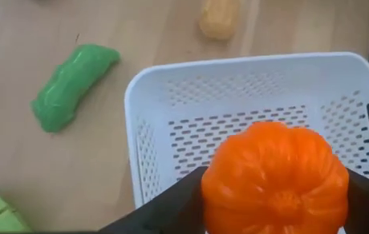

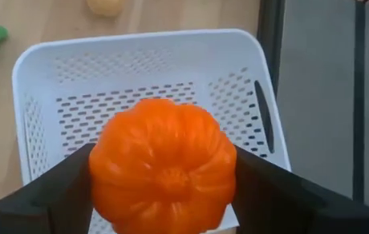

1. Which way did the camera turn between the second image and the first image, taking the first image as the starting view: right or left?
right
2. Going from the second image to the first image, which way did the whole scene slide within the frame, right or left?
right
